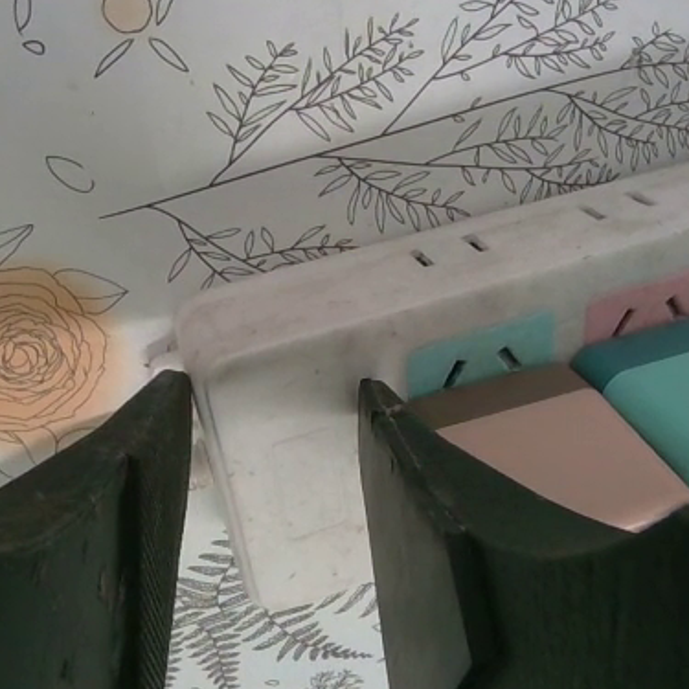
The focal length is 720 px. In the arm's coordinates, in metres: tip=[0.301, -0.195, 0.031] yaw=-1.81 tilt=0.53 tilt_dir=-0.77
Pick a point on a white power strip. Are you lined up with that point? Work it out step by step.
White power strip: pixel (278, 348)
Where the gripper would land: (270, 389)
Error right in the image: about 0.000 m
Error up in the image: about 0.011 m
Image right, in the arm's axes = (cos(yaw), sin(yaw)) = (cos(-1.81), sin(-1.81)) = (-0.237, -0.972)
Image up, in the arm's axes = (-sin(yaw), cos(yaw)) = (0.972, -0.237)
Move = error right * image right + error up * image up = 0.000 * (-0.237, -0.972) + 0.011 * (0.972, -0.237) = (0.011, -0.003) m
Target = tip + move = (0.301, -0.195) + (0.011, -0.003) = (0.312, -0.198) m
Distance to move = sqrt(0.011^2 + (-0.003)^2) = 0.011 m
Lined up (within 0.02 m)? 0.011 < 0.02, so yes
